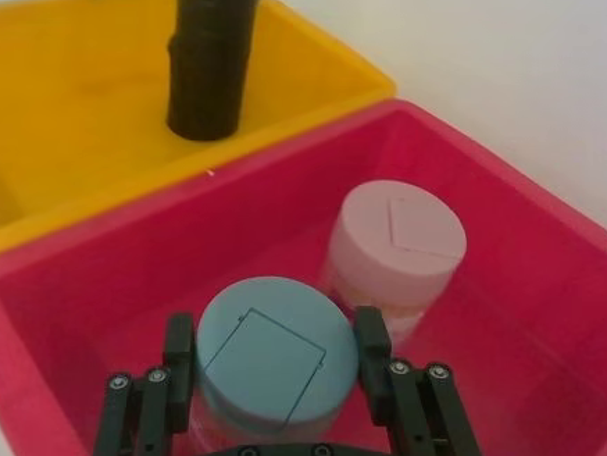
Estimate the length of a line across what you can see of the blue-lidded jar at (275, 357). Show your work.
Real size ≈ 4.7 cm
Endpoints: (197, 357), (357, 357)
Apparent size = 357 - 197 = 160 px
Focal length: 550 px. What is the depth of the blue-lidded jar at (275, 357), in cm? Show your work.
Depth = focal length * real size / apparent size = 550 * 4.7 / 160 = 16.2 cm
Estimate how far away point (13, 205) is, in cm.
29.7
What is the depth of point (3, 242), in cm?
19.5
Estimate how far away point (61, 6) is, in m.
0.34
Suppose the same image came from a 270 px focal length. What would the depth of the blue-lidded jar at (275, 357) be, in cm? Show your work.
Depth = focal length * real size / apparent size = 270 * 4.7 / 160 = 7.9 cm
